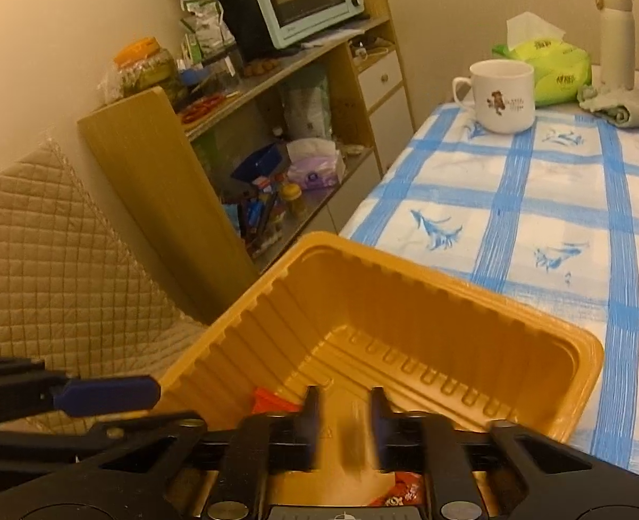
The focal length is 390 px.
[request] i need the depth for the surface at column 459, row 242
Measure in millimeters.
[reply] 338 millimeters
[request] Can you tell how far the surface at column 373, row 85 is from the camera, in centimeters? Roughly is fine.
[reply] 113 centimeters
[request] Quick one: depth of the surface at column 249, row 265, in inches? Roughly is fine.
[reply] 33 inches
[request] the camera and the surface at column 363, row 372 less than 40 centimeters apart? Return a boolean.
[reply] true
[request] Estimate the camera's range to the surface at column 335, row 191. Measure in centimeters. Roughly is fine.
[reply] 106 centimeters
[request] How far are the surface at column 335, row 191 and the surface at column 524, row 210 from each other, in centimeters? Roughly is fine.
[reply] 75 centimeters
